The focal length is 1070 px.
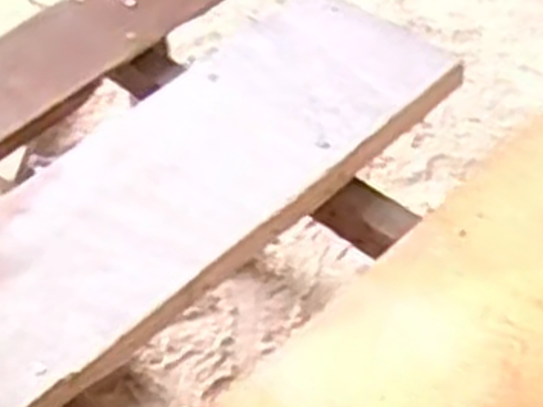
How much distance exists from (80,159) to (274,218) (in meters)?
0.11

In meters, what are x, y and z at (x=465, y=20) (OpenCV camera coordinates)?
(0.172, -0.162, 0.960)

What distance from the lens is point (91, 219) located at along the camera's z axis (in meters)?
0.52

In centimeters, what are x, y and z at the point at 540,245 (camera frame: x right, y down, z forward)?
(12.3, 1.9, 49.6)

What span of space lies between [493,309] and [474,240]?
0.04 meters

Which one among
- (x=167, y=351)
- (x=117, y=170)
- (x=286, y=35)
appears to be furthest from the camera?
(x=167, y=351)

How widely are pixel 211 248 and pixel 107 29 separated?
0.647ft

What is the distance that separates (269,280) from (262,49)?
228mm

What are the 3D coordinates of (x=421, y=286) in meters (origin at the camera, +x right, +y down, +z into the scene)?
(0.068, 0.038, 0.489)

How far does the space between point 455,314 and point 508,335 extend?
0.082ft

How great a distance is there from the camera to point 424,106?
0.58 metres

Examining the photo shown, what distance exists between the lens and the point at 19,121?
58.6 cm

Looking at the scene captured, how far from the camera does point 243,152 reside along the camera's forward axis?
54.8cm

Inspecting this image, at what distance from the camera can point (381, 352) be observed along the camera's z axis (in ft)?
1.52

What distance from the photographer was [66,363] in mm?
469

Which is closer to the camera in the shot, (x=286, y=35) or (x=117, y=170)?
(x=117, y=170)

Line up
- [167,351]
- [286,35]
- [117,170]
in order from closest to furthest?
1. [117,170]
2. [286,35]
3. [167,351]

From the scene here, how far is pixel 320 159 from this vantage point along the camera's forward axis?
0.55 metres

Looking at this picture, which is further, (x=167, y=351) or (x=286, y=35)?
(x=167, y=351)

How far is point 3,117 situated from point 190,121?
109 millimetres

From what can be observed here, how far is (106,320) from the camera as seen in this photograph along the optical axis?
1.579 feet

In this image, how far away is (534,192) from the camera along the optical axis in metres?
0.51
